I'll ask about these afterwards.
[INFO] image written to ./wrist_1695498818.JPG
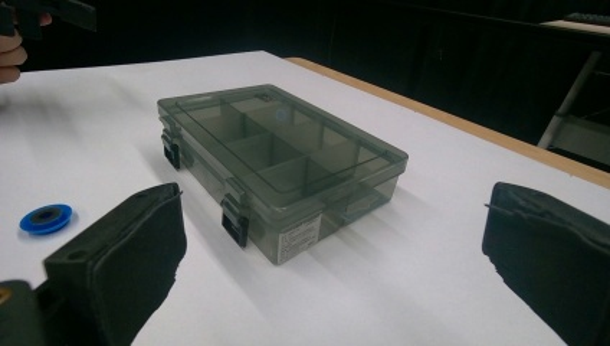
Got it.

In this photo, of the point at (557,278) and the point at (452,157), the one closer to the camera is the point at (557,278).
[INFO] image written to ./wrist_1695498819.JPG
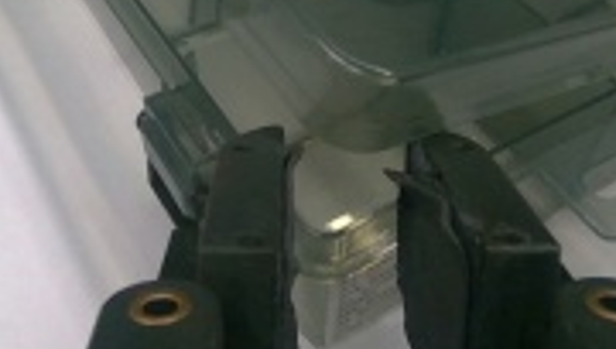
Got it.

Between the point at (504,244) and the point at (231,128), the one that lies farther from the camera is the point at (231,128).
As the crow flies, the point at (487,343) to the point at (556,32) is 47 mm.
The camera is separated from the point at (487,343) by 77 mm.
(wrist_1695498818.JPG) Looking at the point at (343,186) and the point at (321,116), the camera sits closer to the point at (343,186).
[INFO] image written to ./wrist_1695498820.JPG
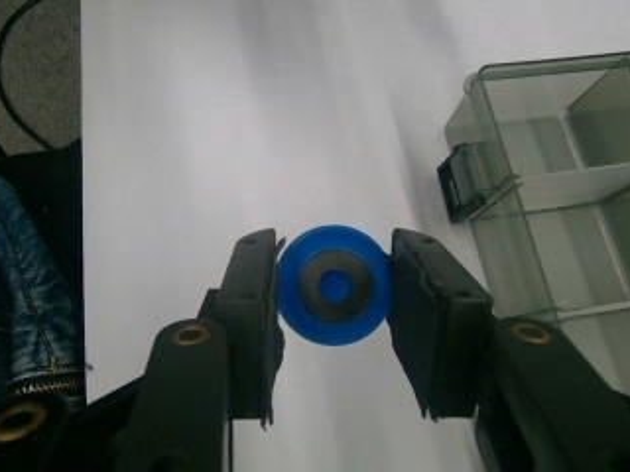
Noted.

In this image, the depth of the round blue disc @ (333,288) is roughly 88 mm.
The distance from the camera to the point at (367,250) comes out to 88 mm.
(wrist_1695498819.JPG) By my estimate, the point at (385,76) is 91 mm from the camera.
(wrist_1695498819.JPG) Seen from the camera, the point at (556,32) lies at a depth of 102 mm.
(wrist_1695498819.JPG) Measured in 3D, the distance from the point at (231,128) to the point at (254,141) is 19 mm.
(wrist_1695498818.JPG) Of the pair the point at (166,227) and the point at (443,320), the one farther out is the point at (443,320).
